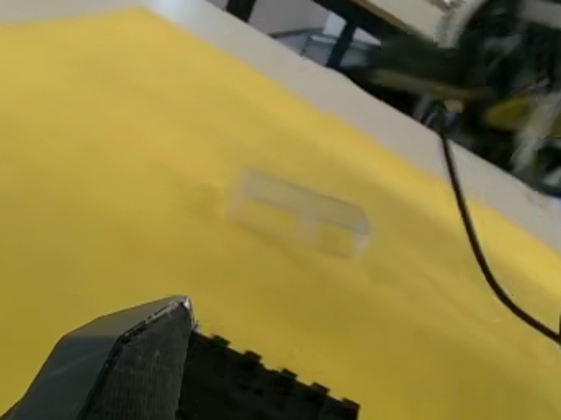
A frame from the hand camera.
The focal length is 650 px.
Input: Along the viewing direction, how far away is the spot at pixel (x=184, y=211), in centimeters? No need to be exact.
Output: 40
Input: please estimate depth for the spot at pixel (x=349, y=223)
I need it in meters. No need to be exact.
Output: 0.44
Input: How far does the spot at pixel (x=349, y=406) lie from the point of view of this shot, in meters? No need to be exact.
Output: 0.26
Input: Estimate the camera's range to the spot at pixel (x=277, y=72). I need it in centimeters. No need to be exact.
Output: 73
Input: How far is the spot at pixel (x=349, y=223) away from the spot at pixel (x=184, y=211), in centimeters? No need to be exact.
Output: 12
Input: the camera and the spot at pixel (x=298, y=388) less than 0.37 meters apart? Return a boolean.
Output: true
